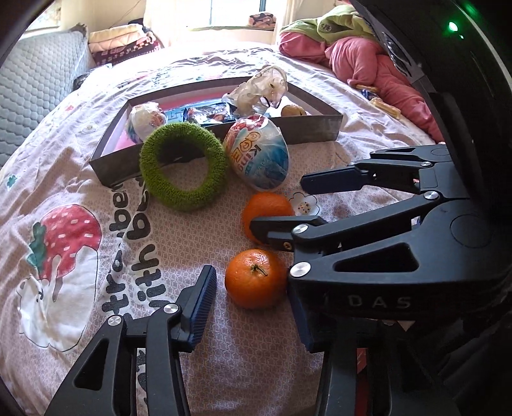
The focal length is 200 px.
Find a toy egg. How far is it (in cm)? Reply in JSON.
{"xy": [255, 145], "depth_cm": 13.7}
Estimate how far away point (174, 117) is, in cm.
25.6
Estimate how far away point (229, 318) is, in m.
0.110
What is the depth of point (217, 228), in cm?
15.1
